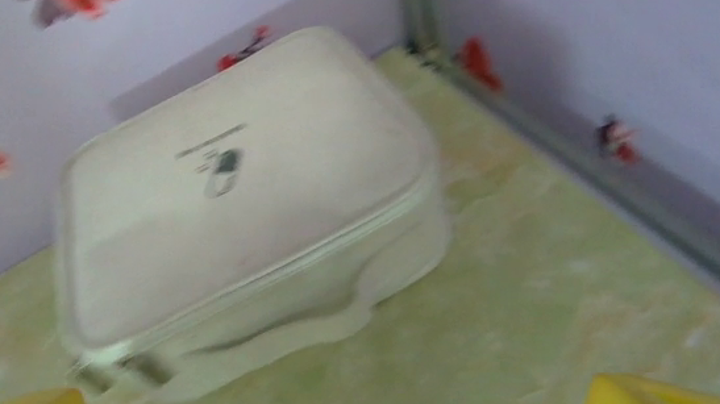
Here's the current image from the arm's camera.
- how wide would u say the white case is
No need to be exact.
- 26 centimeters.
